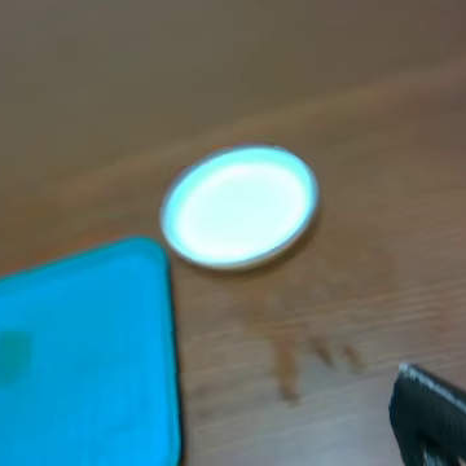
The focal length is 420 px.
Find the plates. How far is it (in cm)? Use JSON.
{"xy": [240, 207], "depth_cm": 53.1}
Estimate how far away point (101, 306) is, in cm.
50.2
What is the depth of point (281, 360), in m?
0.387
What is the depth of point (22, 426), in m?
0.425
